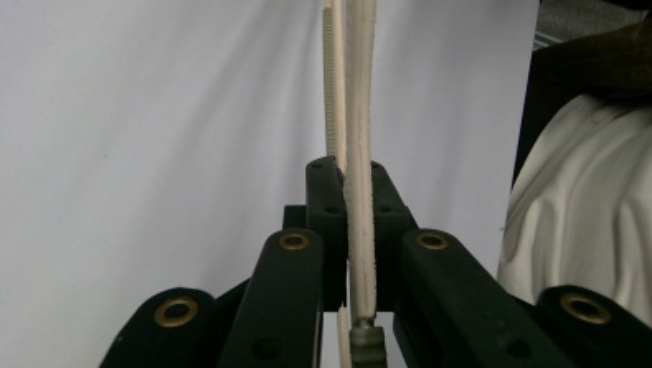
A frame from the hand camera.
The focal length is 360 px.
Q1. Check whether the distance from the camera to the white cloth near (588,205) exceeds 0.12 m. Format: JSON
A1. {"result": true}

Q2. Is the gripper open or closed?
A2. The gripper is closed around a pale, thin item.

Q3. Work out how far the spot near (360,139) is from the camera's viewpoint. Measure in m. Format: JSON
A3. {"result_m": 0.079}

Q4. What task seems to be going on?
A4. The gripper seems to be holding up a long, thin, pale item over a white surface.

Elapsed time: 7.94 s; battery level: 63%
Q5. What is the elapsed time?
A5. 7.94 s

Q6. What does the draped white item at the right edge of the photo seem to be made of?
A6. Fabric

